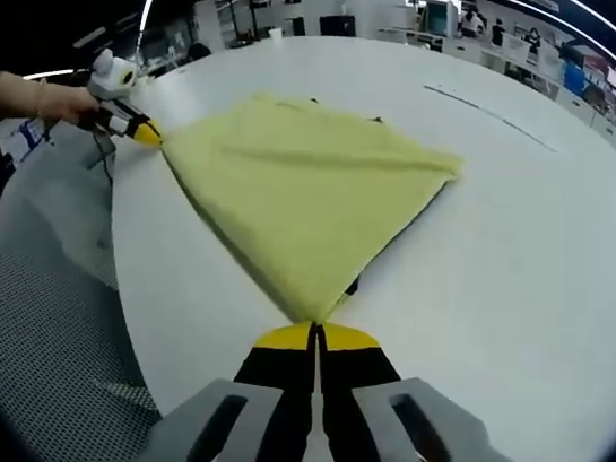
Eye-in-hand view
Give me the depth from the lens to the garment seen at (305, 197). 0.195 m or so.
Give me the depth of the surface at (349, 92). 0.363 m or so.
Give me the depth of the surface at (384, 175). 0.199 m or so.
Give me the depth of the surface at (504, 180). 0.191 m or so.
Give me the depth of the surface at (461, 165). 0.211 m or so.
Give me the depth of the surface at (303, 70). 0.501 m or so.
